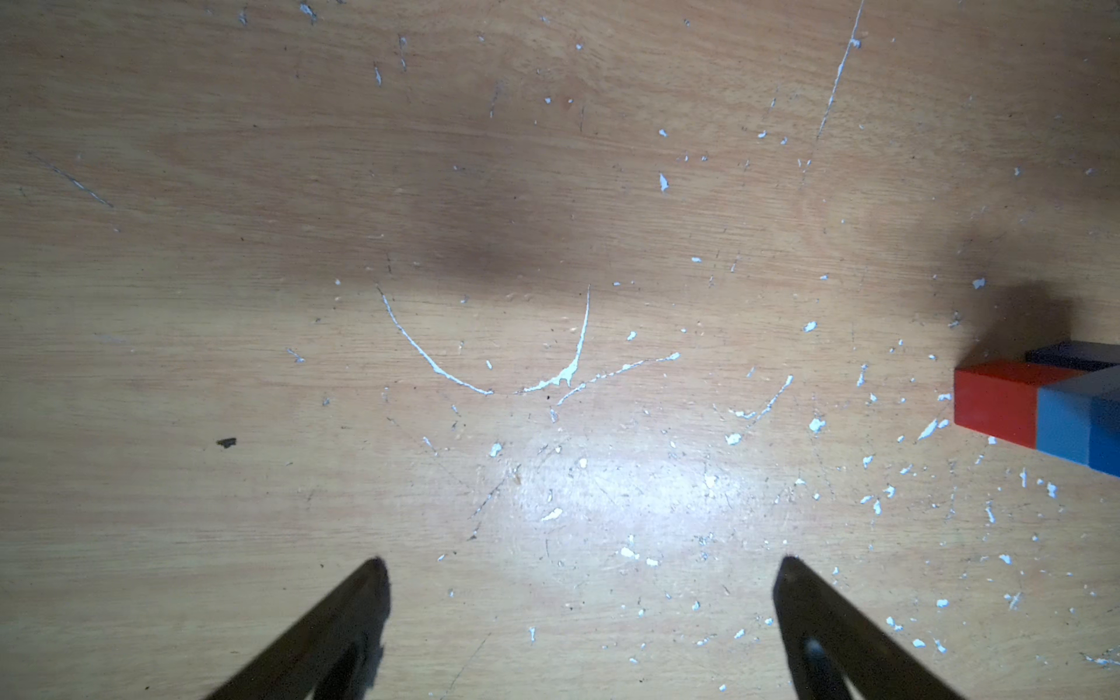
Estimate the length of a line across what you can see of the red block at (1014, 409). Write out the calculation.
Physical size ≈ 4.5 cm
Edge pixels: (1010, 441), (1021, 362)
Size in the image = √((1021 − 1010)² + (441 − 362)²) = 80 px
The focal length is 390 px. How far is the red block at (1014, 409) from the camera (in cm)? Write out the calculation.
Depth = focal length × physical size / size in the image = 390 × 4.5 / 80 = 21.9 cm
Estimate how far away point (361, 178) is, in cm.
17.5
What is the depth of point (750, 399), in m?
0.217
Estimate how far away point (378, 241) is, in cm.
18.0
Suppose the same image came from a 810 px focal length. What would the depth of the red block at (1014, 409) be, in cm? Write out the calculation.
Depth = focal length × physical size / size in the image = 810 × 4.5 / 80 = 45.6 cm
